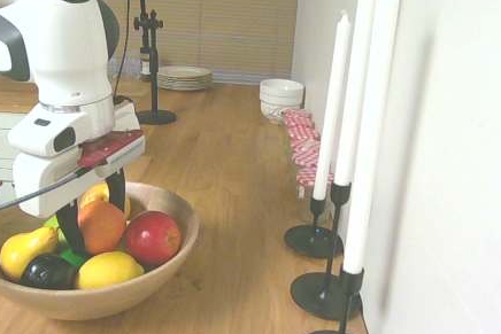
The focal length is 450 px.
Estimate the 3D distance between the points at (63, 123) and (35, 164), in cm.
5.6
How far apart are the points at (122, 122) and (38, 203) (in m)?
0.159
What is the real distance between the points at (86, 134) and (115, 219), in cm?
18.7
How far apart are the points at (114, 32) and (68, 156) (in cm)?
19.0
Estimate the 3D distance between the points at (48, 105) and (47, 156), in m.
0.062
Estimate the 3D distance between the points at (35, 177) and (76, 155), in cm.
6.7
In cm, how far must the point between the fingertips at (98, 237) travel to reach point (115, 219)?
3.6
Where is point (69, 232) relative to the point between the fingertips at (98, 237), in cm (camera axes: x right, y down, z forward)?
-2.2, -1.9, -5.8
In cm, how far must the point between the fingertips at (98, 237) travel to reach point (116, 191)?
7.2
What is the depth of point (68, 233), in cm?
59.7
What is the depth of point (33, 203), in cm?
51.6
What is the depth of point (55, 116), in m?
0.526
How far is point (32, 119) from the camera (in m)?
0.530
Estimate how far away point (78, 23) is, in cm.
49.2
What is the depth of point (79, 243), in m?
0.606
